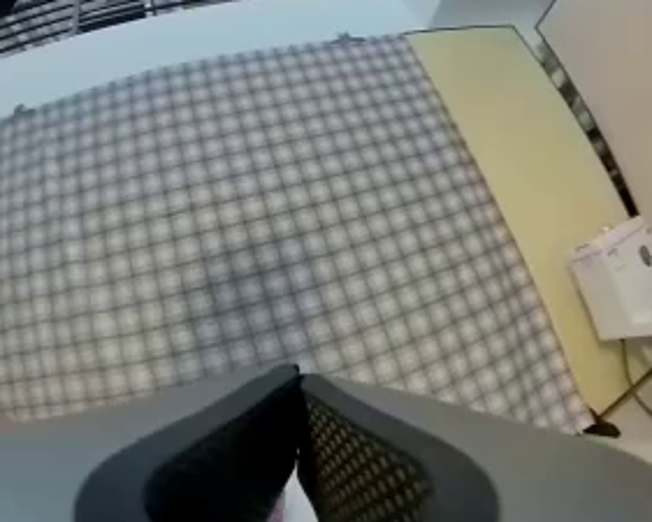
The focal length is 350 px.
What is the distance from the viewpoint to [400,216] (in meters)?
1.148

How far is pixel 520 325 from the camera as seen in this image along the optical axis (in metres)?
1.123

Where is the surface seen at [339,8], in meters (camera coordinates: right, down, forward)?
(0.134, -1.966, 2.309)

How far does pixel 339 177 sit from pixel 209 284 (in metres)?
0.542

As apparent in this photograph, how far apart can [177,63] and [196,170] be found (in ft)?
1.650

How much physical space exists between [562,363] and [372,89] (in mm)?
1227

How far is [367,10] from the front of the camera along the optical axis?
7.698 feet

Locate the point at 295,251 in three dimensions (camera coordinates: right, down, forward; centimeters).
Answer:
(-9.1, -2.7, 106.5)

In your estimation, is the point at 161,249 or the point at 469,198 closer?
the point at 161,249

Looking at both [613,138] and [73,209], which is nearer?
[73,209]

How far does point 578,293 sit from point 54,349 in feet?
5.817

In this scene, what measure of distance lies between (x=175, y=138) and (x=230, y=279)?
53.6 centimetres

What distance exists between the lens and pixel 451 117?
1.289 metres

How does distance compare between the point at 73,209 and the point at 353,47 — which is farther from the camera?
the point at 353,47

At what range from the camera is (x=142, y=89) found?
1.117 meters

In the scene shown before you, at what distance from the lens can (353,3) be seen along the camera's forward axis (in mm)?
2349

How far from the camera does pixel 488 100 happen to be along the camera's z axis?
134.6 cm

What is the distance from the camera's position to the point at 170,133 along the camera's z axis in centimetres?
109.1

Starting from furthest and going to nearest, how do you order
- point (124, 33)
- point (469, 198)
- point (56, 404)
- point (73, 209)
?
point (124, 33) → point (469, 198) → point (73, 209) → point (56, 404)

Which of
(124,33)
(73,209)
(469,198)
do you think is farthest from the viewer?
(124,33)

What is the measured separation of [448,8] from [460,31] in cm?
97.1

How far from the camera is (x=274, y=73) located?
1214 millimetres

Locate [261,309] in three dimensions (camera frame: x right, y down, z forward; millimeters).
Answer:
(-185, 143, 1010)
